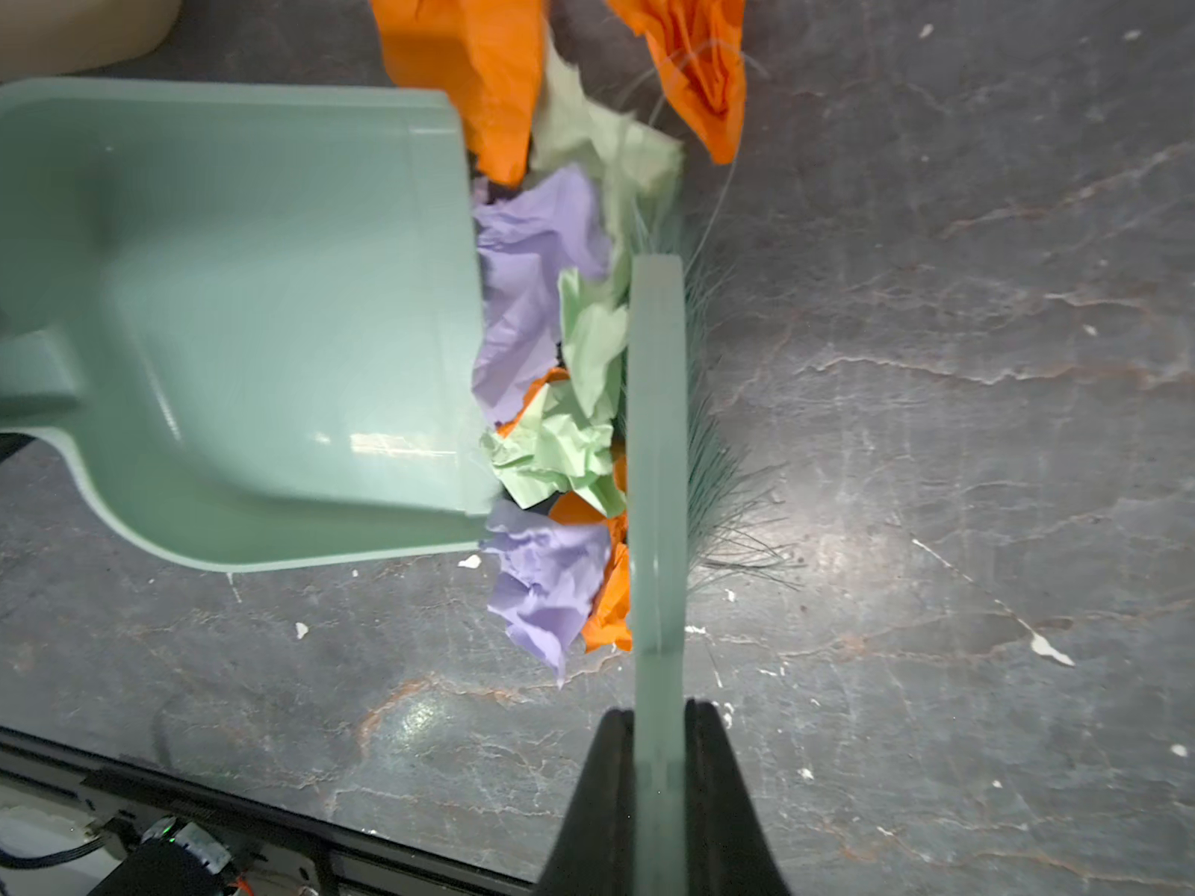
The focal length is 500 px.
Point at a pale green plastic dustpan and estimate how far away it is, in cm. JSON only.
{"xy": [216, 256], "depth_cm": 15.8}
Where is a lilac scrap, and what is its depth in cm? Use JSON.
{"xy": [540, 231], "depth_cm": 15.7}
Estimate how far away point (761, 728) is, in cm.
21.0
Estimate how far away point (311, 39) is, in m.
0.167
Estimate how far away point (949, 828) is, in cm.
20.2
